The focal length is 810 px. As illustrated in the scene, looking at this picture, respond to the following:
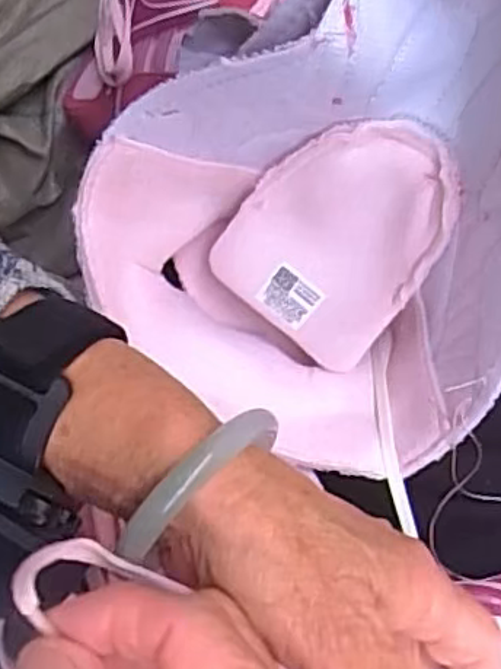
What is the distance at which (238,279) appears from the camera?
379 mm

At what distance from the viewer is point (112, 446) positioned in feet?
0.822

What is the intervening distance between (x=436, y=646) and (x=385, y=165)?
17.2 centimetres

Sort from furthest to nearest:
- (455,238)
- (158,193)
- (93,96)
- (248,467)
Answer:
(93,96) > (158,193) > (455,238) > (248,467)

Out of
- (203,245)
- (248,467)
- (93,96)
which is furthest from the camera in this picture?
(93,96)

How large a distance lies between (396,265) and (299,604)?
6.22 inches

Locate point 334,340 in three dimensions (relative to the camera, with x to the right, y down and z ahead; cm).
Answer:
(3.9, 0.2, 37.5)

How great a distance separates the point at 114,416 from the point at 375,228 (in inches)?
5.57

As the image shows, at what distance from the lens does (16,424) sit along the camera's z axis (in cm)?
25.6

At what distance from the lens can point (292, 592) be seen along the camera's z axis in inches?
9.04

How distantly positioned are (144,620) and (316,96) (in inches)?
7.02

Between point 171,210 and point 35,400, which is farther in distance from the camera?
point 171,210

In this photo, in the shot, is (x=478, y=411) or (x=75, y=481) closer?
(x=75, y=481)

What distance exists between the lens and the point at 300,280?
0.369 meters

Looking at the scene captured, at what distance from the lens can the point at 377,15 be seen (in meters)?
0.258

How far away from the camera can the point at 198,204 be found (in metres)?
0.364

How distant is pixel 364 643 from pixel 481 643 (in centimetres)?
5.9

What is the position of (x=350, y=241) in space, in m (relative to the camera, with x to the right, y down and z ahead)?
(0.043, -0.040, 0.342)

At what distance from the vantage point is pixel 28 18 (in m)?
0.786

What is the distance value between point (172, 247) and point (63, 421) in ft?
0.459

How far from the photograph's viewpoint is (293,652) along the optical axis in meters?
0.229

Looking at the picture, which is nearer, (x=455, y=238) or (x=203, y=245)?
(x=455, y=238)

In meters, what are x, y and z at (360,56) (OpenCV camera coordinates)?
(0.036, -0.092, 0.261)
